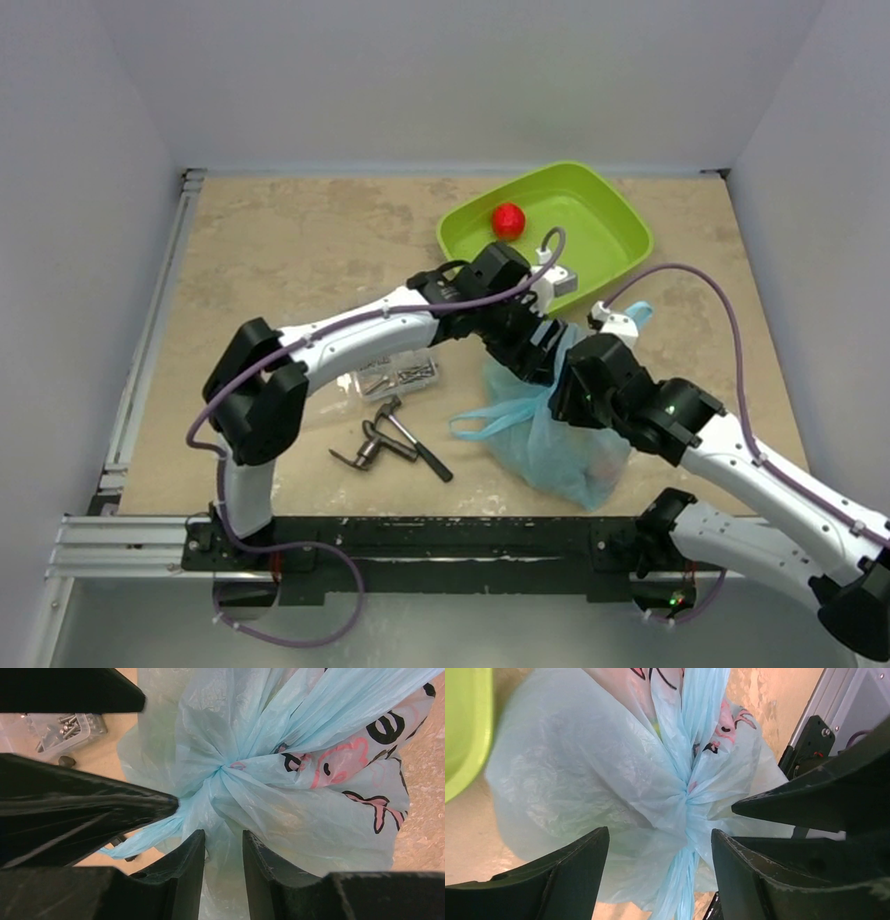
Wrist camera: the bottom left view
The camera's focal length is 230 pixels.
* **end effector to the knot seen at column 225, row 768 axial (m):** 0.028
